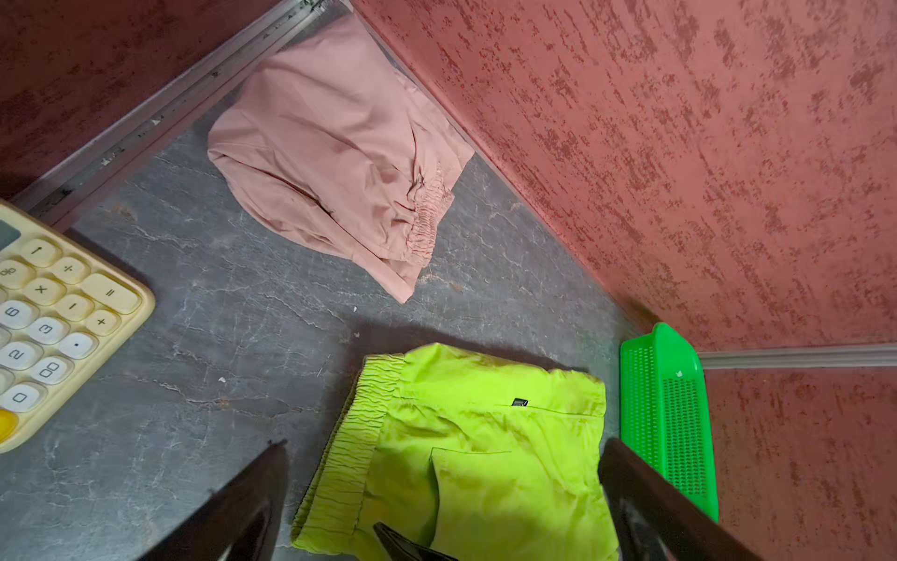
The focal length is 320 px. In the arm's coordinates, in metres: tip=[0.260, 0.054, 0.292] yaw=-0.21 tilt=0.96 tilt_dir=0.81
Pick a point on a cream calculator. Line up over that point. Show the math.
Cream calculator: at (73, 308)
Where the gripper would land: (268, 409)
Offset right in the image: about -0.141 m
Offset up in the image: about 0.071 m
Image right, in the arm's axes = (cos(yaw), sin(yaw)) = (cos(-0.21), sin(-0.21)) = (0.978, -0.208)
Image up, in the arm's axes = (-sin(yaw), cos(yaw)) = (0.208, 0.978)
Move = offset right * image right + offset up * image up = -0.141 * (0.978, -0.208) + 0.071 * (0.208, 0.978) = (-0.123, 0.099) m
Goal = tip + move = (0.260, 0.054) + (-0.123, 0.099) = (0.137, 0.153) m
Distance to move = sqrt((-0.123)^2 + 0.099^2) = 0.158 m
Lined up before the move (within 0.02 m)? 0.158 >= 0.02, so no
